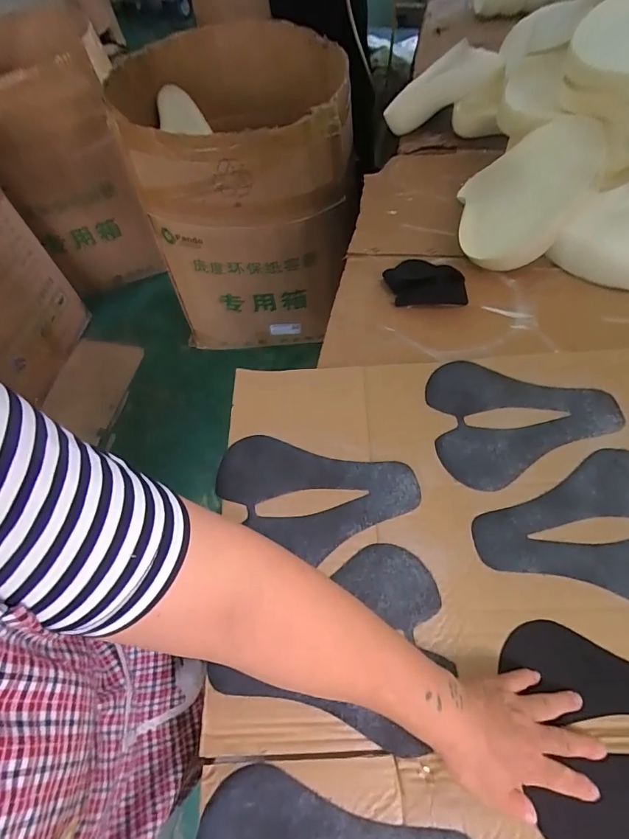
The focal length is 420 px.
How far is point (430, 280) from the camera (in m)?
0.76
